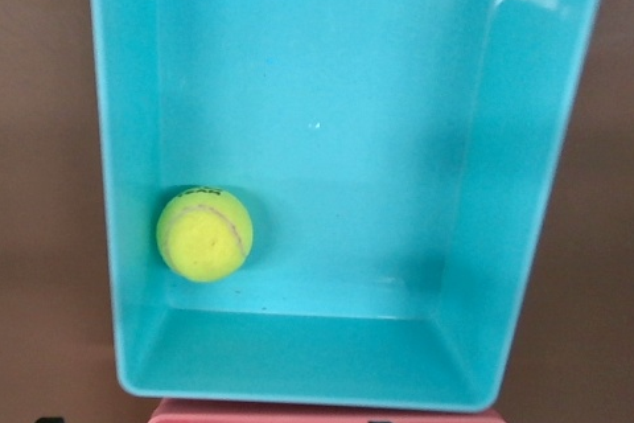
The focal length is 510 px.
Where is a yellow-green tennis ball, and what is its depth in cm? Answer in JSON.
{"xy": [205, 235], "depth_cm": 32.4}
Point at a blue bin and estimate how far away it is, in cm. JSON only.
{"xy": [528, 192], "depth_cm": 27.8}
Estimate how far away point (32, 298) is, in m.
0.395
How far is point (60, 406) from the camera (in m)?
0.431
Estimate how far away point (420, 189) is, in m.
0.355
